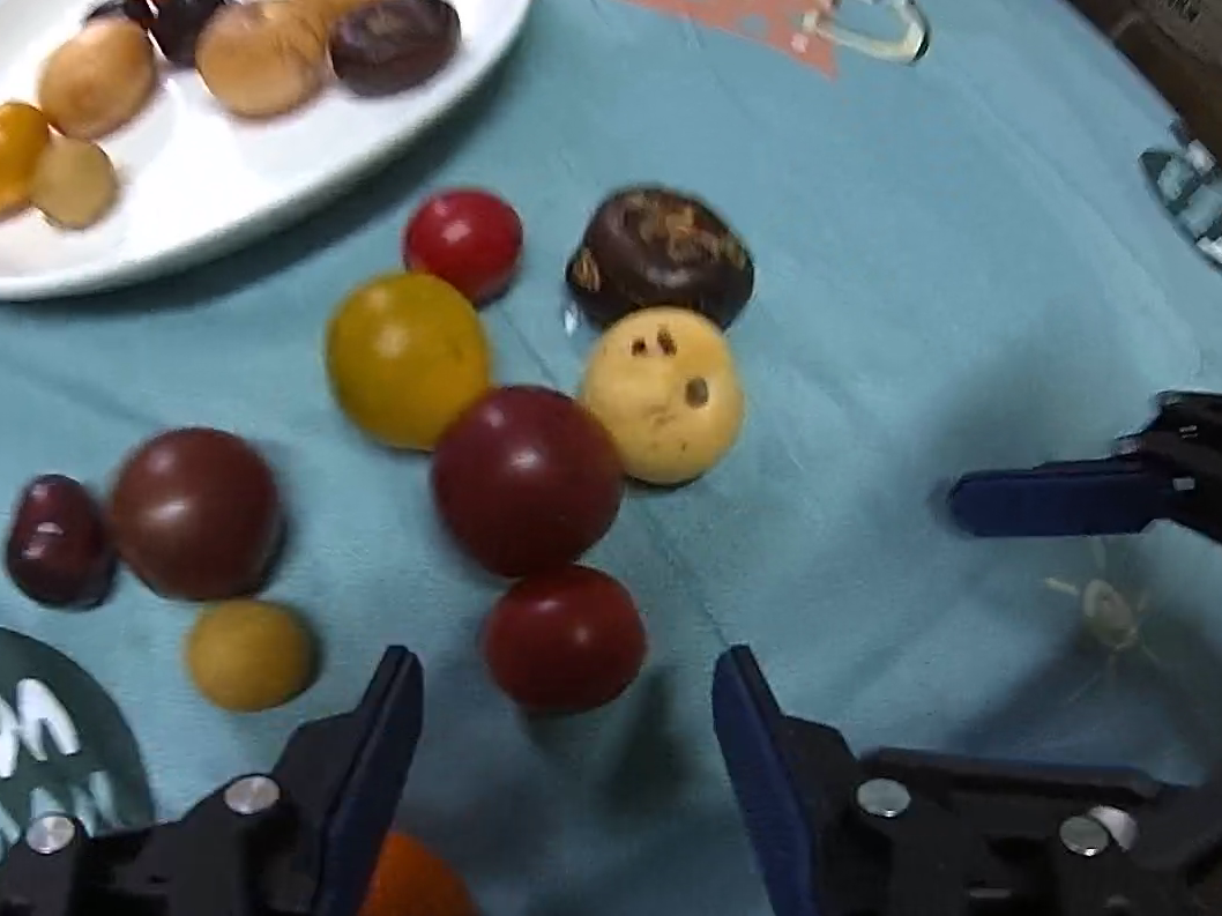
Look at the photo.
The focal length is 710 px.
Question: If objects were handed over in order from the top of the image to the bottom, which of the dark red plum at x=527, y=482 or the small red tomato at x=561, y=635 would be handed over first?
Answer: The dark red plum

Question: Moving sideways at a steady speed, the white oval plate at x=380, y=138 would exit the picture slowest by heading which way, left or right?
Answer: Right

